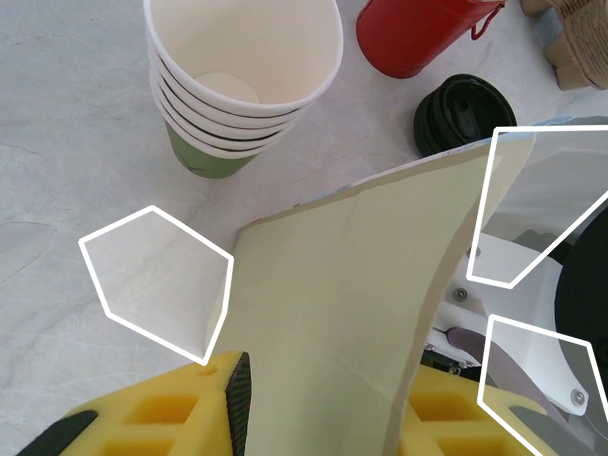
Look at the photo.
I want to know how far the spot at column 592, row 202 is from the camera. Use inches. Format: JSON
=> {"result_in": 5.7}
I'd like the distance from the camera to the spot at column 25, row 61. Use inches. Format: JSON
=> {"result_in": 11.2}
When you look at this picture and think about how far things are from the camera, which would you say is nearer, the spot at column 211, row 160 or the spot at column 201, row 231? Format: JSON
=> {"result": "spot at column 211, row 160"}
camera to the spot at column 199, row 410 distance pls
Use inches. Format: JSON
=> {"result_in": 2.5}
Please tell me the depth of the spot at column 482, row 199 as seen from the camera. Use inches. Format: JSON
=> {"result_in": 2.5}
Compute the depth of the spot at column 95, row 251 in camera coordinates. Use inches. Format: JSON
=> {"result_in": 11.1}
